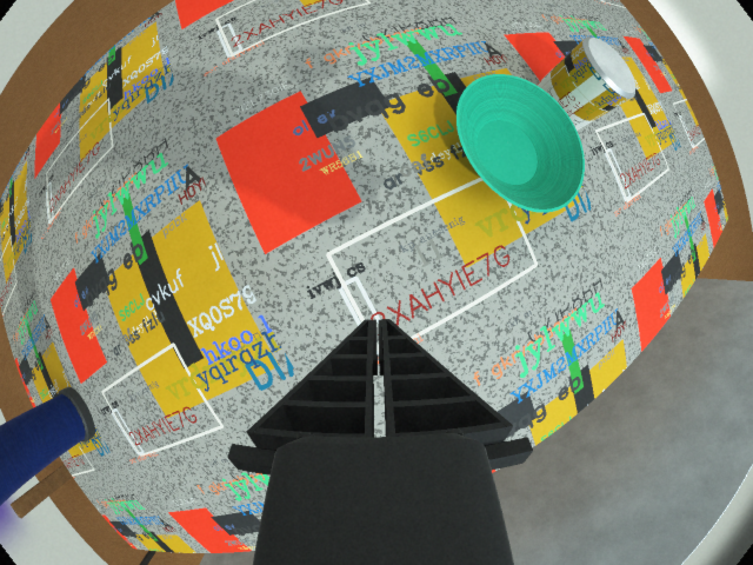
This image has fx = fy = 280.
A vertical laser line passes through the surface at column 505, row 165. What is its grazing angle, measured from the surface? 90 deg
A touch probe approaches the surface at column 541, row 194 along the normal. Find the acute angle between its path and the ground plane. 40 deg
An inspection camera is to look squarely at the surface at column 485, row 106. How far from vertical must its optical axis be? 49 deg
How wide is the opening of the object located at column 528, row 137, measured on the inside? 5.4 inches
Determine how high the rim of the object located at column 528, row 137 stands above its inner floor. 1.5 inches
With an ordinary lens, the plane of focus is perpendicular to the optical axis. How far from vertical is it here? 86 deg
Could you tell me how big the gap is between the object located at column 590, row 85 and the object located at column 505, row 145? 0.4 inches
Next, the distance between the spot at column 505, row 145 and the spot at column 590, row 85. 4.5 inches
